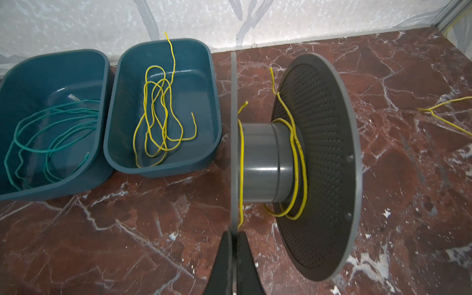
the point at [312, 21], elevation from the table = 20mm
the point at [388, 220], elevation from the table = 0mm
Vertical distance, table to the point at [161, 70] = 21mm
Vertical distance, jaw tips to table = 166mm
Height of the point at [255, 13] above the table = 48mm
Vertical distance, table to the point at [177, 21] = 49mm
